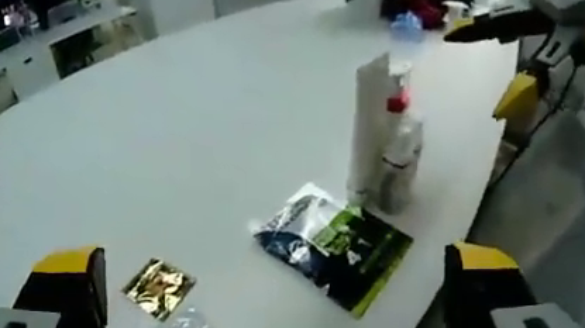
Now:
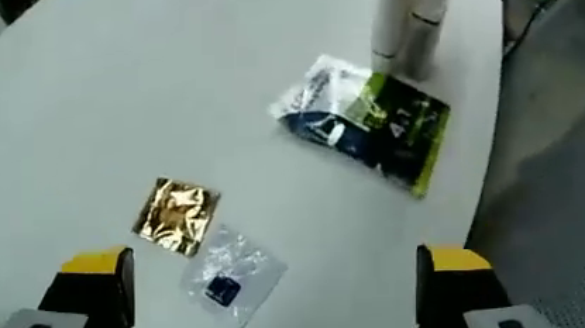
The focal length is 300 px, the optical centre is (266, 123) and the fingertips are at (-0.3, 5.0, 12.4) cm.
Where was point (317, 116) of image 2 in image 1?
[288, 237]
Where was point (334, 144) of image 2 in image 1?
[295, 262]
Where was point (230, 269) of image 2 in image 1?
out of view
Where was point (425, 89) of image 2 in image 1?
[392, 221]
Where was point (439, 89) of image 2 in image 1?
[408, 220]
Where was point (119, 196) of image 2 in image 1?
[119, 262]
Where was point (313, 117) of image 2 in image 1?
[284, 237]
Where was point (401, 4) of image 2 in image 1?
[372, 147]
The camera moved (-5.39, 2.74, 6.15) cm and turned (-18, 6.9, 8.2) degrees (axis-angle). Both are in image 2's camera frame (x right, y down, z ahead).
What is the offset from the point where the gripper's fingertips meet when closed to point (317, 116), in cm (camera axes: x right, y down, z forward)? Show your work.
In image 1: (288, 237)
Lens distortion: small
Without the rotation = (288, 237) rotated by (18, -6.9, -8.2) degrees = (260, 136)
Parallax in x = 260 − 317 = -57 px
Pixels from centre = 260 − 266 = -6 px
Depth = (focal length × move right − pixels from centre × move ahead) ÷ parallax = (300 × (-5.39) − (-6) × 6.15) ÷ (-57) = (-1617 − (-36.9)) ÷ (-57) = -1580.1 ÷ (-57) = 27.7 cm
Right of the camera = (x − centre x) × depth ÷ focal length = (317 − 266) × 27.7 ÷ 300 = 4.7 cm
Down from the camera = (y − centre y) × depth ÷ focal length = (116 − 123) × 27.7 ÷ 300 = -0.6 cm
Offset = (right, down, depth) − fingertips = (4.7, -0.6, 27.7) − (-0.3, 5.0, 12.4) = (5.0, -5.6, 15.3) cm
Between the fingers? no
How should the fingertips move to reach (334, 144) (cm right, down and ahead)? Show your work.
In image 1: (295, 262)
Lens distortion: small
Without the rotation = (295, 262) rotated by (18, -6.9, -8.2) degrees = (269, 156)
Parallax in x = 269 − 334 = -65 px
Pixels from centre = 269 − 266 = 3 px
Depth = (focal length × move right − pixels from centre × move ahead) ÷ parallax = (300 × (-5.39) − 3 × 6.15) ÷ (-65) = (-1617 − 18.45) ÷ (-65) = -1635.45 ÷ (-65) = 25.2 cm
Right of the camera = (x − centre x) × depth ÷ focal length = (334 − 266) × 25.2 ÷ 300 = 5.7 cm
Down from the camera = (y − centre y) × depth ÷ focal length = (144 − 123) × 25.2 ÷ 300 = 1.8 cm
Offset = (right, down, depth) − fingertips = (5.7, 1.8, 25.2) − (-0.3, 5.0, 12.4) = (6.0, -3.2, 12.8) cm
Between the fingers? no
